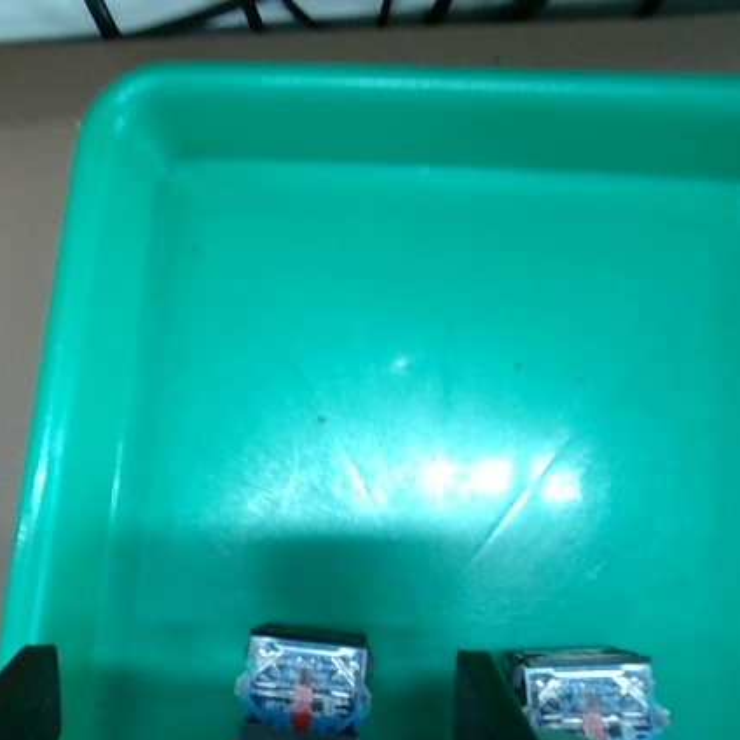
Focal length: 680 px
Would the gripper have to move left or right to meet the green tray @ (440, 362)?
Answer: Right!
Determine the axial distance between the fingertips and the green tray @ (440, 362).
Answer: That'd be 6.7 cm.
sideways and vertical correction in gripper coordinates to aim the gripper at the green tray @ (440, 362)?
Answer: Shift 5.5 cm to the right and 7.2 cm up.
